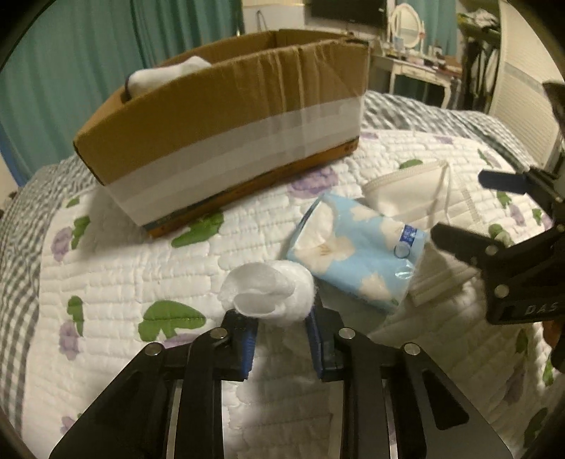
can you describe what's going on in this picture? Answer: a black gripper is holding a crumpled white item over a bed with a floral quilt. a cardboard box and a light blue pack with white flowers are on the bed, and another black gripper reaches in from the right. there's a white table with a mirror and some teal curtains in the background.
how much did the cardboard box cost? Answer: there's no way to tell its price from this photo.
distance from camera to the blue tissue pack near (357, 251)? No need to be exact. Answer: Roughly 116 millimeters.
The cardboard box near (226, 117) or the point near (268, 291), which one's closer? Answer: The point near (268, 291) is closer.
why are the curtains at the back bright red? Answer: they're not red, they're teal.
